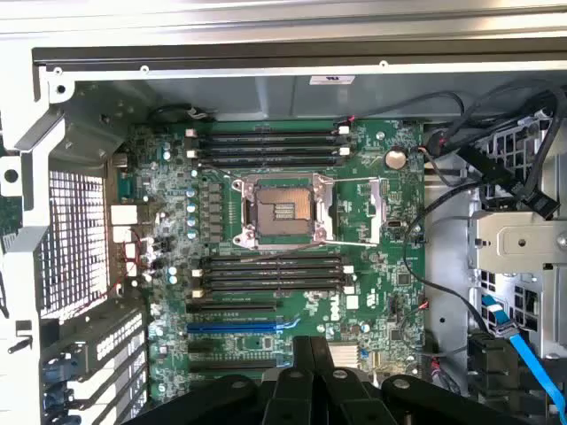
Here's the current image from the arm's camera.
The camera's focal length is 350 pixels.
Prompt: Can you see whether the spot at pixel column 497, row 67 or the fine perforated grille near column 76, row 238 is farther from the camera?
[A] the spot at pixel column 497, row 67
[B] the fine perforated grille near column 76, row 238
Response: B

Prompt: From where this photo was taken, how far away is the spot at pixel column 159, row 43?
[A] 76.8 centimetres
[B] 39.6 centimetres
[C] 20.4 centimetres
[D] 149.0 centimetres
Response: C

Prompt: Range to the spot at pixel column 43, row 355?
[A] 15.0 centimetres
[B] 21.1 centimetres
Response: B

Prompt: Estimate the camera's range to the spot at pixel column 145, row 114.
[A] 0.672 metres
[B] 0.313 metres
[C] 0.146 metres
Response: B

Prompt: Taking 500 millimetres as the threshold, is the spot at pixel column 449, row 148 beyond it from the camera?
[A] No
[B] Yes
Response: A

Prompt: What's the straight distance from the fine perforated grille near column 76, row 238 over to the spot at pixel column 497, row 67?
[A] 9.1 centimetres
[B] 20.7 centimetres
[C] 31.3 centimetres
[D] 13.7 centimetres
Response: C

